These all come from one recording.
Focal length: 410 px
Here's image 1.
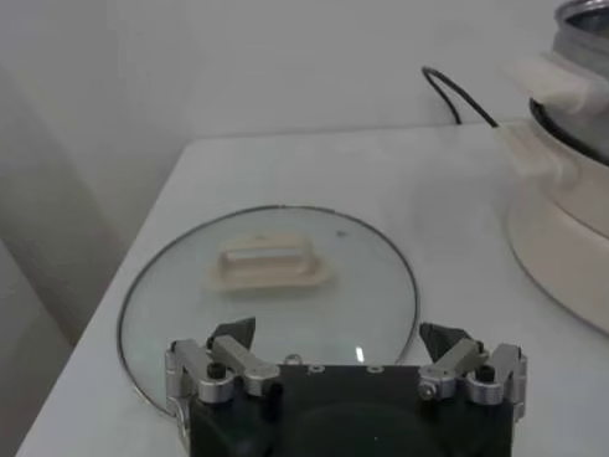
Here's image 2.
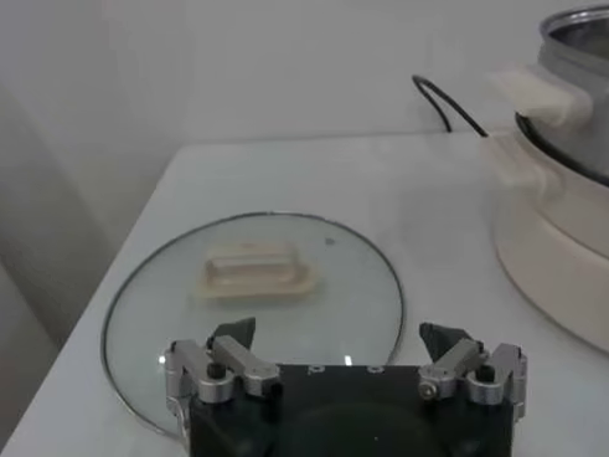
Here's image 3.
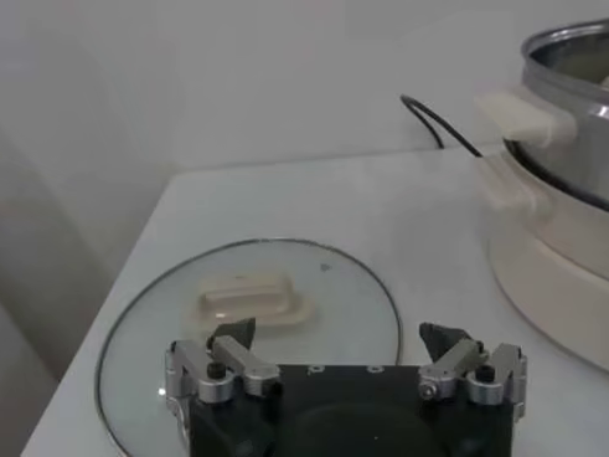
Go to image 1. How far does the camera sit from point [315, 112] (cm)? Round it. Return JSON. {"answer_cm": 67}
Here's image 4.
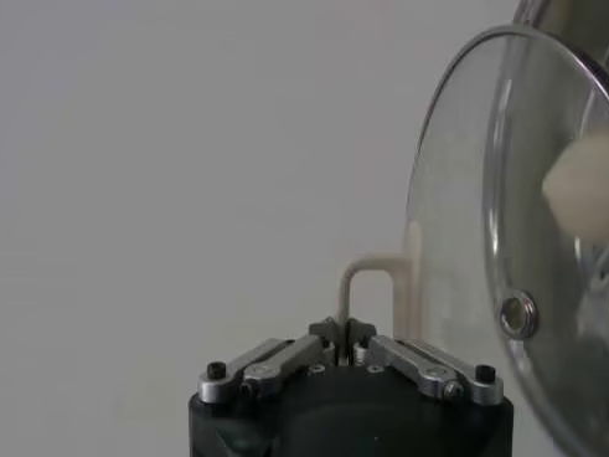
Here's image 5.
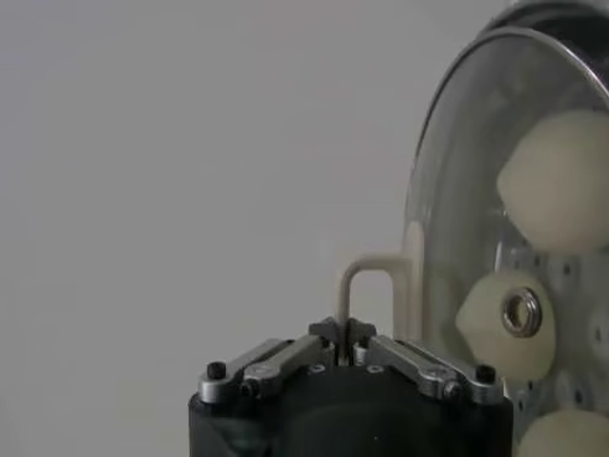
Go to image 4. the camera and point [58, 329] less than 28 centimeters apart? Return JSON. {"answer": false}
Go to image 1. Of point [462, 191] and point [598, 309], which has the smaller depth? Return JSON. {"answer": "point [598, 309]"}
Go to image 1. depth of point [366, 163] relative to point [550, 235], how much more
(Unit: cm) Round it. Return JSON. {"answer_cm": 24}
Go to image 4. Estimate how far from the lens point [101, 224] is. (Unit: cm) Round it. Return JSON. {"answer_cm": 56}
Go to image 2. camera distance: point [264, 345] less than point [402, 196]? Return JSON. {"answer": true}
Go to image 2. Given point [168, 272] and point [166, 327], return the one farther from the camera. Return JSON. {"answer": "point [168, 272]"}
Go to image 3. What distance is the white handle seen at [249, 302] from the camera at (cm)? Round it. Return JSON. {"answer_cm": 37}
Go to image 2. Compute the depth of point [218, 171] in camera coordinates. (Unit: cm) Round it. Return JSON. {"answer_cm": 61}
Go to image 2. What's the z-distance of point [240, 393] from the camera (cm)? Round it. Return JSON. {"answer_cm": 15}
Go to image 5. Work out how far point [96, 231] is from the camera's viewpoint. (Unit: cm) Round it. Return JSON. {"answer_cm": 57}
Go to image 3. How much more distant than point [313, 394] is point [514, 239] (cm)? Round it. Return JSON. {"answer_cm": 22}
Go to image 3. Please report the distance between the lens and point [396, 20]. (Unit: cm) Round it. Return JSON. {"answer_cm": 58}
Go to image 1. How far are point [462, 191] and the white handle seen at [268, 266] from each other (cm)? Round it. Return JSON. {"answer_cm": 29}
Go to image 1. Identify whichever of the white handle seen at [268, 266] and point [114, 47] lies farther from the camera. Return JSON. {"answer": "point [114, 47]"}
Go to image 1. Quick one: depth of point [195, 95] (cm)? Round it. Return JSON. {"answer_cm": 65}
